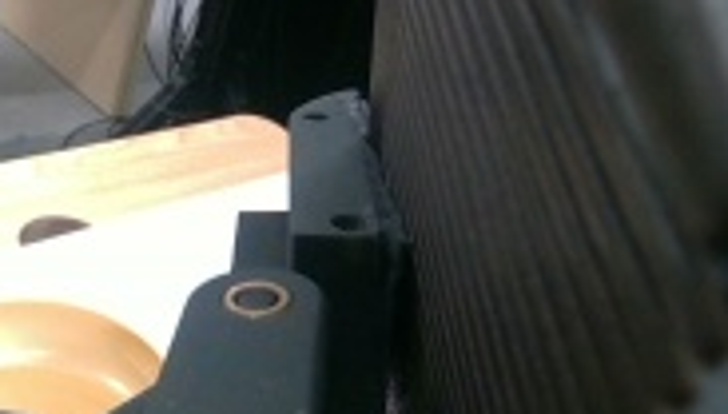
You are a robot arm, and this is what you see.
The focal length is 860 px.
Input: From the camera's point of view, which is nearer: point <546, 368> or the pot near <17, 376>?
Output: point <546, 368>
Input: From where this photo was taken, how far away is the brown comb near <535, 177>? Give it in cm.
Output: 7 cm
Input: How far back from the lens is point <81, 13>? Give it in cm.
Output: 195 cm
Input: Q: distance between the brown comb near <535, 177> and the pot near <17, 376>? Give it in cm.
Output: 24 cm
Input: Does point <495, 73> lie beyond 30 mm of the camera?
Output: yes
